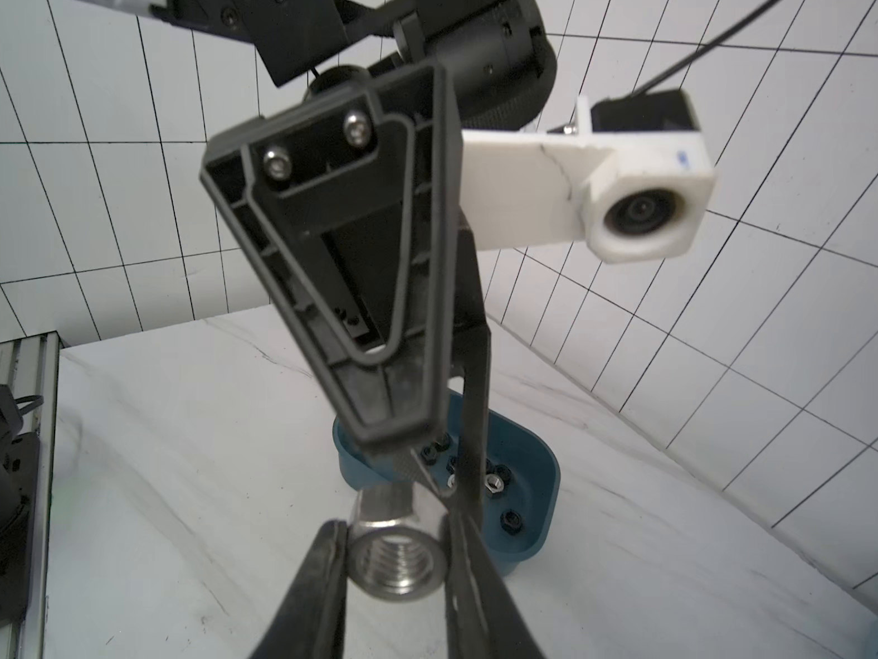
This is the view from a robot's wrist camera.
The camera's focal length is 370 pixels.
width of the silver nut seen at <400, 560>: 2.1 cm
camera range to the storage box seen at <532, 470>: 46.9 cm
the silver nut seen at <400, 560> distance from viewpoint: 9.1 cm
